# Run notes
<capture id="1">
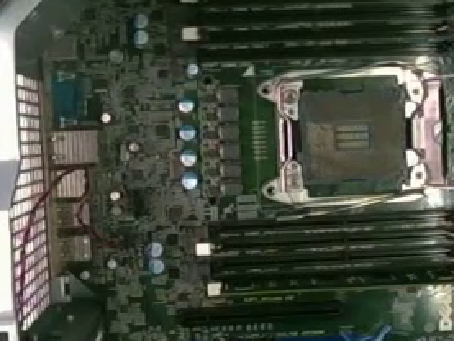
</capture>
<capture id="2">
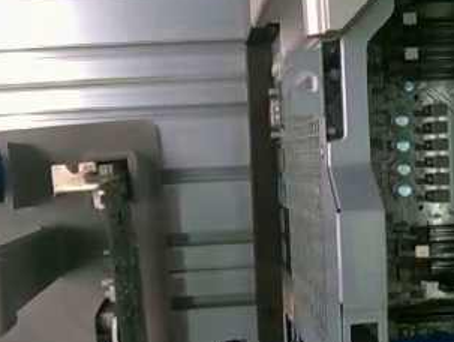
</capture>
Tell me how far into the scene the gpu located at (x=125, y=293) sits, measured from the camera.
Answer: 11.7 in
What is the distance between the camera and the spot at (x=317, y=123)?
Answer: 9.1 in
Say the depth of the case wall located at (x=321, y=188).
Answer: 8.9 in
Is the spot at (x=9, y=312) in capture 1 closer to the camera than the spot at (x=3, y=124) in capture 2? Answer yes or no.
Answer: yes
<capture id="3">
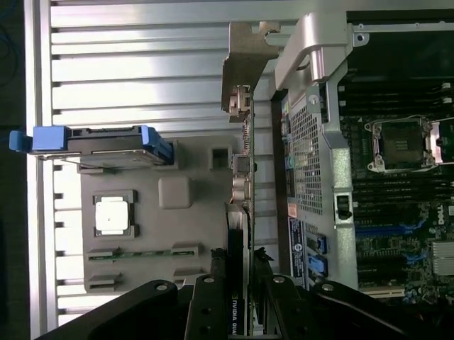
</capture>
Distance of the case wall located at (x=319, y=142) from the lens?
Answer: 10.1 in
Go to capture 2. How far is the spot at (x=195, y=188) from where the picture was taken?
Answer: 14.6 in
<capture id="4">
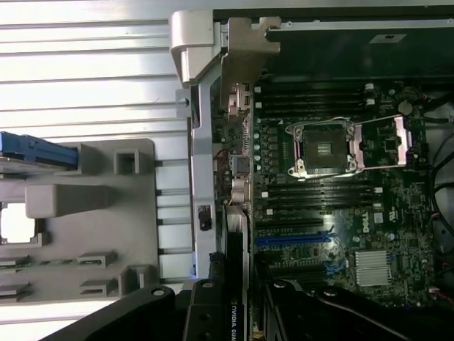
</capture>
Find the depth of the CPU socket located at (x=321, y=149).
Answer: 15.1 in
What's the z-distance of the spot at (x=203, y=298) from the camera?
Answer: 3.8 in
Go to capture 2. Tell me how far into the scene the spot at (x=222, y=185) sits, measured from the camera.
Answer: 14.6 in
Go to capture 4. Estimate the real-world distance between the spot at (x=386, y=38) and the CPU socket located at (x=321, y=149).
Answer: 5.9 in
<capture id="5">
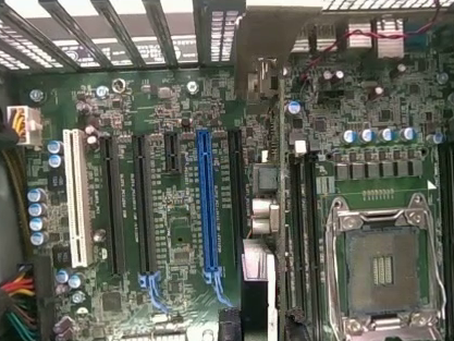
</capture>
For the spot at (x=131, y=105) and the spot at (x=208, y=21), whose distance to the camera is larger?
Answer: the spot at (x=131, y=105)
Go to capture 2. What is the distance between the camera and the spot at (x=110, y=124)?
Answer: 14.4 in
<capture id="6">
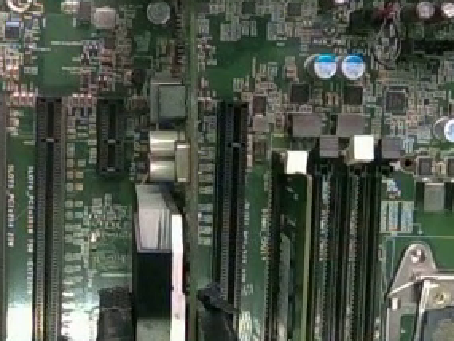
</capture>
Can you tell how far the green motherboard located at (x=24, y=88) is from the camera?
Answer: 8.1 in
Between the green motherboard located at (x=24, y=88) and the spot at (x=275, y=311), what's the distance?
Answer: 4.6 in
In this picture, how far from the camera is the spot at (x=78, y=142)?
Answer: 8.3 in
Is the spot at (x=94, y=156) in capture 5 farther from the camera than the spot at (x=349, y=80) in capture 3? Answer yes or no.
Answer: no
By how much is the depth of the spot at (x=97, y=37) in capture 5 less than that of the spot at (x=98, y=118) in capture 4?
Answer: 6.9 in
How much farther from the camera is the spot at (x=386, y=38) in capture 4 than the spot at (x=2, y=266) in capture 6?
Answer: 2.4 in
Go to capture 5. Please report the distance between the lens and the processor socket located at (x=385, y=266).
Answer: 11.3 in
